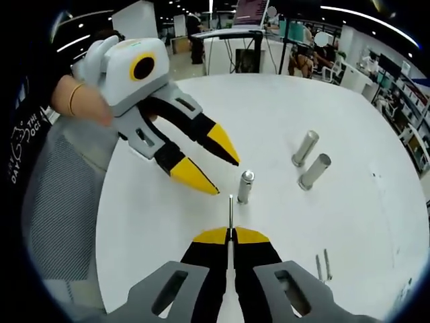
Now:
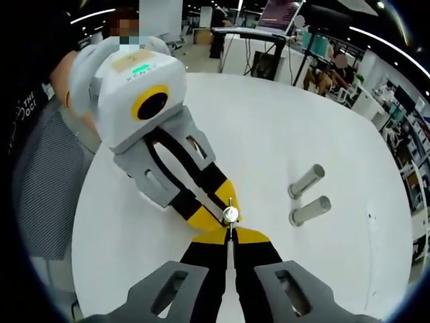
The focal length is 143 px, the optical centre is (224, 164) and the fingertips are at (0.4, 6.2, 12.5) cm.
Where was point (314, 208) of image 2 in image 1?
[316, 167]
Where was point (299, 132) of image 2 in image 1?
[291, 111]
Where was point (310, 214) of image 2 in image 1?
[315, 175]
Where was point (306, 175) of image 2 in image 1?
[303, 142]
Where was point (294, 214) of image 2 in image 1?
[302, 179]
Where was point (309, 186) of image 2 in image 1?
[309, 151]
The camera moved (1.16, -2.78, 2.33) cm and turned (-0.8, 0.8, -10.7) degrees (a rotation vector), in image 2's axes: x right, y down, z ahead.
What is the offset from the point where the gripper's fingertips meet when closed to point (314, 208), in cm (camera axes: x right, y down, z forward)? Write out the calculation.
Same point in image 1: (316, 167)
Lens distortion: too large to triangulate
Depth by eye ≈ 13.1 cm
Right of the camera ≈ 10.0 cm
Down from the camera ≈ 4.9 cm
Offset = (right, down, depth) - fingertips = (10.0, 4.9, 13.1) - (0.4, 6.2, 12.5) = (9.6, -1.3, 0.6) cm
Is that point where the fingertips would close? no
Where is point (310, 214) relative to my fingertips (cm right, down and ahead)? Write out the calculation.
Same point in image 1: (315, 175)
Lens distortion: too large to triangulate
Depth by eye ≈ 13.8 cm
Right of the camera ≈ 10.0 cm
Down from the camera ≈ 5.9 cm
Offset = (right, down, depth) - fingertips = (10.0, 5.9, 13.8) - (0.4, 6.2, 12.5) = (9.6, -0.3, 1.3) cm
Is that point where the fingertips would close? no
